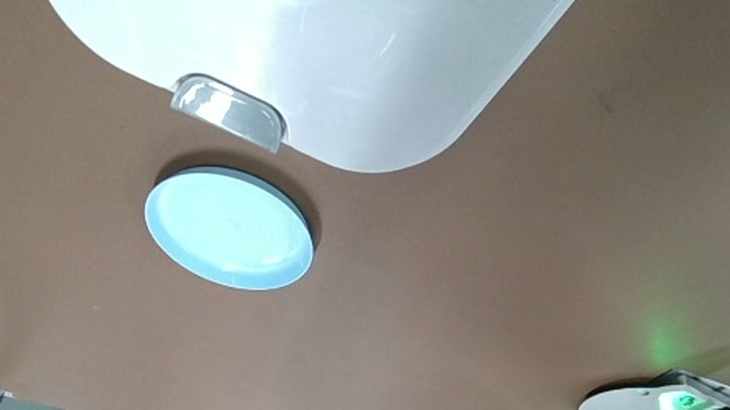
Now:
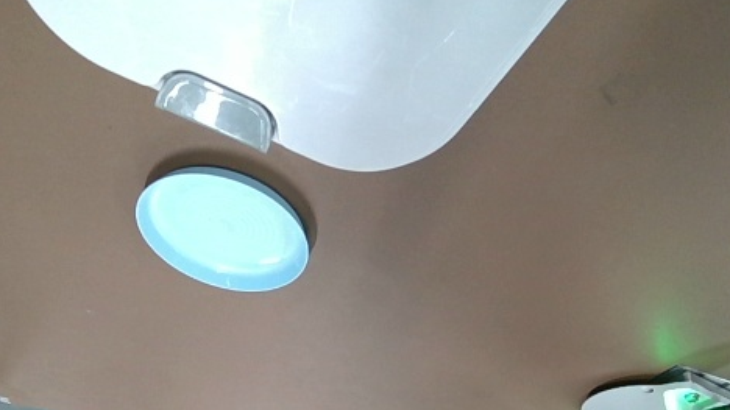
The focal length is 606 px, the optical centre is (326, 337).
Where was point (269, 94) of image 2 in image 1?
[279, 97]
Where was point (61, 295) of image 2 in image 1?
[68, 291]
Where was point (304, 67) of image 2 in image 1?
[315, 72]
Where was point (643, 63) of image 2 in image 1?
[640, 72]
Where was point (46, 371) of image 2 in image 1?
[50, 367]
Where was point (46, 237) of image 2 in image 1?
[55, 233]
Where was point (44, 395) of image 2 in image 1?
[48, 390]
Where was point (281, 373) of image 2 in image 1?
[283, 371]
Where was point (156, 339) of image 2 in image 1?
[161, 335]
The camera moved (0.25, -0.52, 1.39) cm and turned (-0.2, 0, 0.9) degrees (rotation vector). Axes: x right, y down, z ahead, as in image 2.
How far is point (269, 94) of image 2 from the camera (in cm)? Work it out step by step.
Match in image 1: (279, 97)
Lens distortion: small
Without the rotation = (279, 97) rotated by (0.2, 0, -0.9) degrees = (275, 95)
Parallax in x = 275 - 269 = 6 px, too small to triangulate
Depth ≈ 31.8 cm
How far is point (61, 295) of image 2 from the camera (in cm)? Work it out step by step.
Match in image 1: (68, 291)
Lens distortion: small
Without the rotation = (68, 291) rotated by (0.2, 0, -0.9) degrees = (67, 293)
Parallax in x = 67 - 61 = 6 px, too small to triangulate
Depth ≈ 84.6 cm
